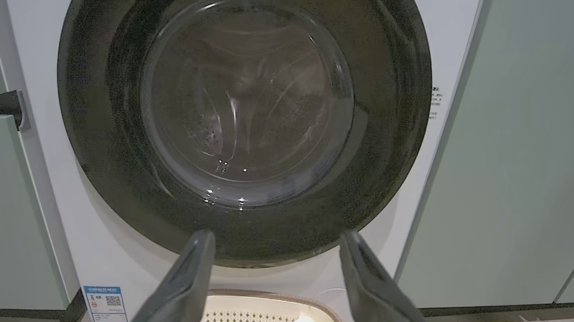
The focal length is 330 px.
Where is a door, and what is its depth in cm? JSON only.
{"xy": [246, 105], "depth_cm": 47.2}
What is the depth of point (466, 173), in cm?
52.5
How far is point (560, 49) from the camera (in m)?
0.439
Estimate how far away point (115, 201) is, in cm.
46.9
